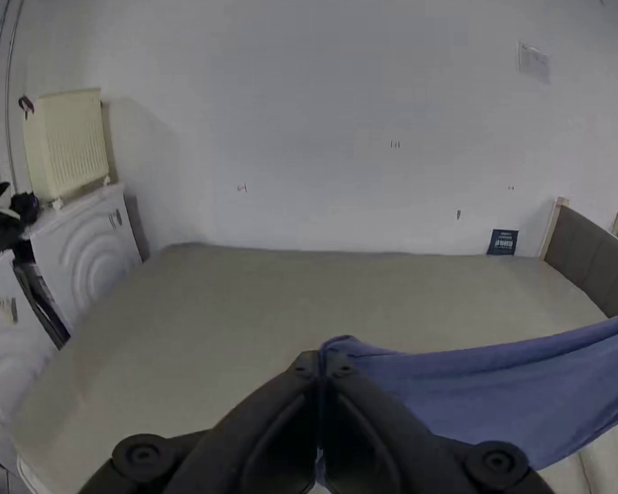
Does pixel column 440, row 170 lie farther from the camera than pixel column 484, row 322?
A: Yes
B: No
A
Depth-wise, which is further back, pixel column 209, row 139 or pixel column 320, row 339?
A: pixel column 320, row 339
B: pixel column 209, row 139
B
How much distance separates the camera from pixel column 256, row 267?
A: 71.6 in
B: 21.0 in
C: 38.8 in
C
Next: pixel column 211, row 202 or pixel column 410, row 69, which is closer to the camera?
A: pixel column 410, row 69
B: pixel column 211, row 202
A
